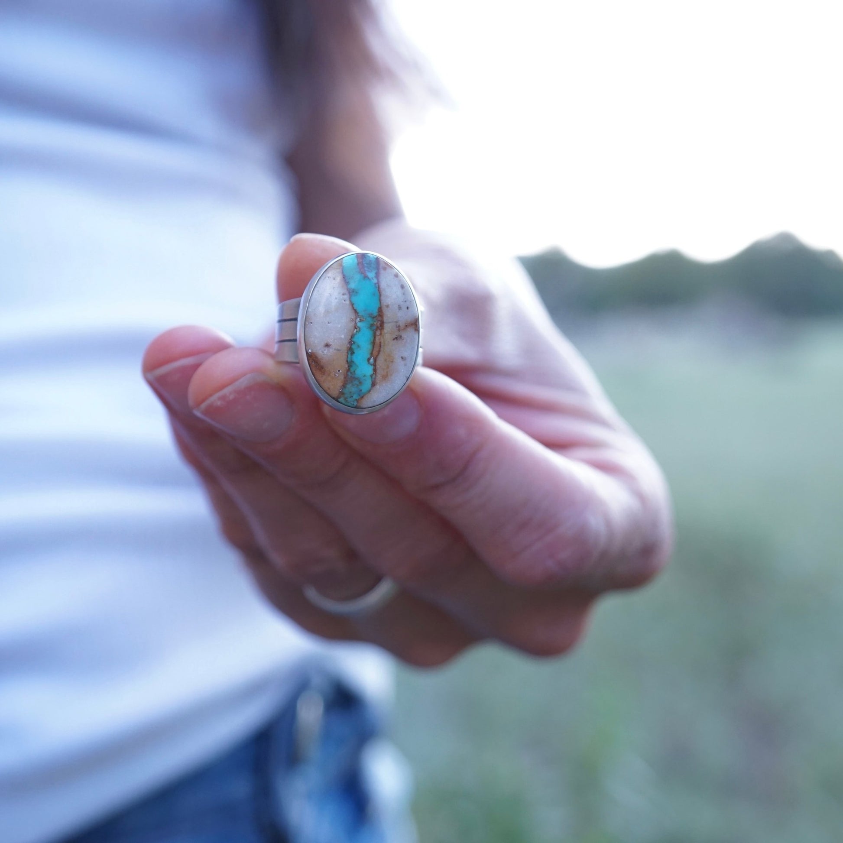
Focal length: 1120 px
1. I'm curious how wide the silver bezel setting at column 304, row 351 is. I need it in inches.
Measured across, the silver bezel setting at column 304, row 351 comes to 0.7 inches.
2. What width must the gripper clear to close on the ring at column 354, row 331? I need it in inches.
Side to side, the width of the ring at column 354, row 331 is about 0.8 inches.
